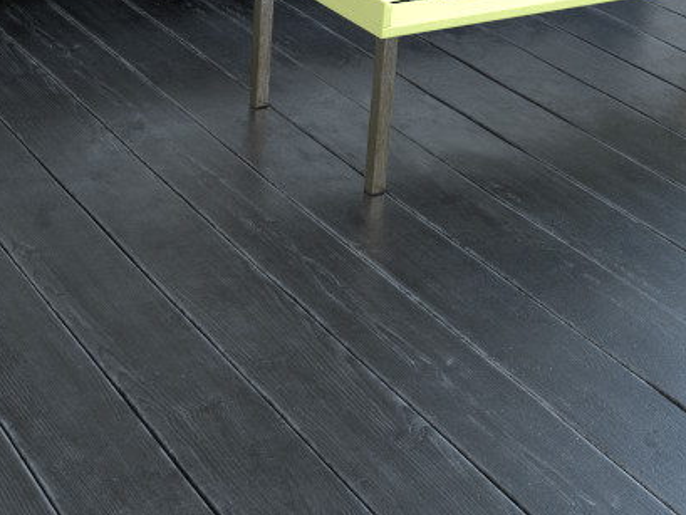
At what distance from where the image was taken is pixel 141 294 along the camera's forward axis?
231 centimetres

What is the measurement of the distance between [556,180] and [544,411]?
0.76 m

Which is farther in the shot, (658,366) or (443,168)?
(443,168)

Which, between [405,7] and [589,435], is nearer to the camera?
[589,435]

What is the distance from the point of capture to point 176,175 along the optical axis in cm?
268

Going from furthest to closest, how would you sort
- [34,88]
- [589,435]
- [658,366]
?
[34,88] → [658,366] → [589,435]

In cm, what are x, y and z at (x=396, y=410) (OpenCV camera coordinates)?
(7, 21, 209)

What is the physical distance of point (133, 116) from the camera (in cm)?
289

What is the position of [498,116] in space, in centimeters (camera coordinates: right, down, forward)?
(32, -29, 302)

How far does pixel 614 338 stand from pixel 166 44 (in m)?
1.38

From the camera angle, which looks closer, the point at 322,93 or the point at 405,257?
the point at 405,257

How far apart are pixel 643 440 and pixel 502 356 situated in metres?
0.25

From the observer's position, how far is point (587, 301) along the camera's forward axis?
2384 millimetres

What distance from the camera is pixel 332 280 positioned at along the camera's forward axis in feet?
7.83

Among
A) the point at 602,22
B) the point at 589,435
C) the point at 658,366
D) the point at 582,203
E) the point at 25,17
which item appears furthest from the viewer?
the point at 602,22

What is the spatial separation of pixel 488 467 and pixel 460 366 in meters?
0.24

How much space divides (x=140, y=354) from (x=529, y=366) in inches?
22.4

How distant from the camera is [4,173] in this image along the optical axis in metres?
2.63

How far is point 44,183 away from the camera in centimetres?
261

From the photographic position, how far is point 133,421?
2017mm

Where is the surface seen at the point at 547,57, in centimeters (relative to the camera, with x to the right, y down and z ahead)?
(46, -45, 333)

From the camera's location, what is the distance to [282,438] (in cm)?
201

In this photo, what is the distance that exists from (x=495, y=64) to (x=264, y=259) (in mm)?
1050
